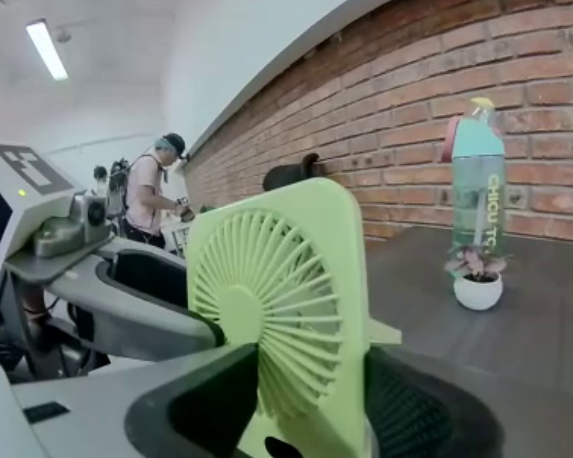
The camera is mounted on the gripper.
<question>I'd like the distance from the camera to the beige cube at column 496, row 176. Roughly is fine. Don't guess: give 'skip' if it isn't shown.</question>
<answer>skip</answer>
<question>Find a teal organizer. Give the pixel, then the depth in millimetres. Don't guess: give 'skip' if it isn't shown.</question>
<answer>skip</answer>
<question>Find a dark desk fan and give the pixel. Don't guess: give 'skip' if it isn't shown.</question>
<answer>skip</answer>
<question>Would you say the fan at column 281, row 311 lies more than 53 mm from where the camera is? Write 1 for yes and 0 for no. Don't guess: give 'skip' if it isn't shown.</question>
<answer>1</answer>
